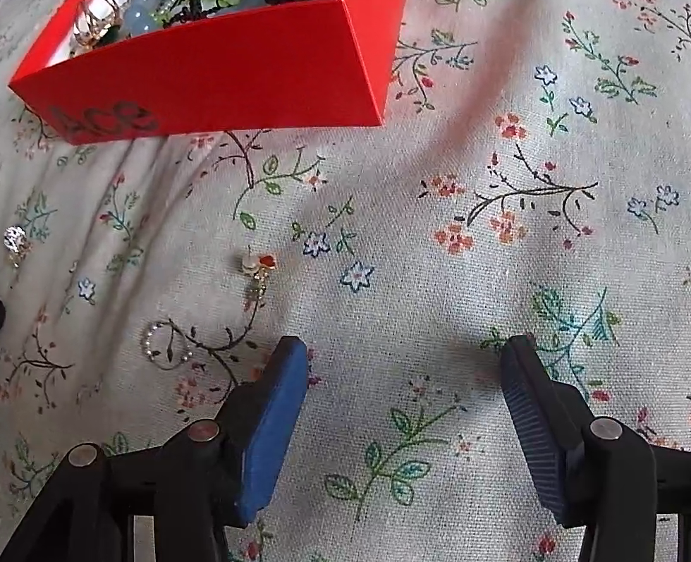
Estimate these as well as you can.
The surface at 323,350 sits 127 millimetres from the camera.
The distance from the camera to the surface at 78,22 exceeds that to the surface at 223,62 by 48 millimetres.
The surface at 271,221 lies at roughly 144 millimetres from the camera.
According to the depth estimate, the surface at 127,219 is 169 millimetres from the camera.
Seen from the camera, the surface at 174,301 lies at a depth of 142 millimetres.
